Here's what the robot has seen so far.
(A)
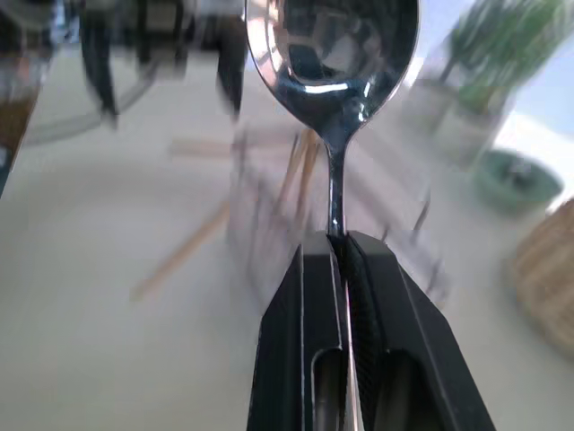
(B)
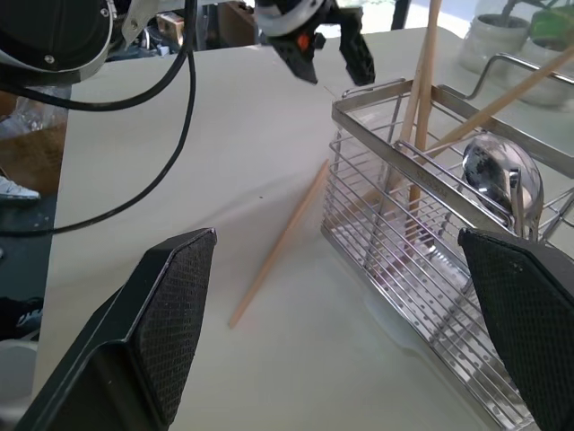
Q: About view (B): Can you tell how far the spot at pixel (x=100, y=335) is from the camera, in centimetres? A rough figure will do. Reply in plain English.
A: That's 6 centimetres.
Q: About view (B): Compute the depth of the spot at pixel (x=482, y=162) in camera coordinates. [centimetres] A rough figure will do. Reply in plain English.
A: The camera is 18 centimetres from the spot at pixel (x=482, y=162).
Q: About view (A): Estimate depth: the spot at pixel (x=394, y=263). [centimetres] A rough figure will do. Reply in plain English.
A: The spot at pixel (x=394, y=263) sits about 7 centimetres away.
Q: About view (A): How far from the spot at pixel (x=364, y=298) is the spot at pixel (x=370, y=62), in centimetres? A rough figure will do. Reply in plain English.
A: It comes to 8 centimetres.
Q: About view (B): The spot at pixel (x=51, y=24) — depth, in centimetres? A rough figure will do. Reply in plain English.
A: 19 centimetres, roughly.
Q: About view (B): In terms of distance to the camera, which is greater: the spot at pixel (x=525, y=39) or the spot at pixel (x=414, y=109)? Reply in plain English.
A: The spot at pixel (x=525, y=39) lies farther out.
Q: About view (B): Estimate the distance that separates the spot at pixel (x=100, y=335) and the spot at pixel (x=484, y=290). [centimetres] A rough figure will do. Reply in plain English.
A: ~9 centimetres
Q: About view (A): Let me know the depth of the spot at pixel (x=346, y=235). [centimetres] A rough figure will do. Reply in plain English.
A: That's 9 centimetres.
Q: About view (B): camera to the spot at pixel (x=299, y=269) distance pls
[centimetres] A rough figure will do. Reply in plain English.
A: Maybe 32 centimetres.
